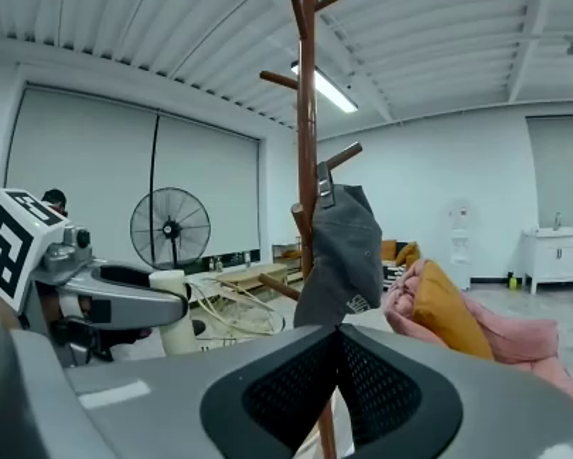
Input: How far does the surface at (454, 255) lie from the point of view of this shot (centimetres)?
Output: around 225.0 cm
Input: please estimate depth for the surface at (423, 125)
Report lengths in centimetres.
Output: around 266.3 cm
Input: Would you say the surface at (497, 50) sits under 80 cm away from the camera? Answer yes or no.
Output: no
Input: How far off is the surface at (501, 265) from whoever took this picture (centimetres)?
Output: around 196.0 cm
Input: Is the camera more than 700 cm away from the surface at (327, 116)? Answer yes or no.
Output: no
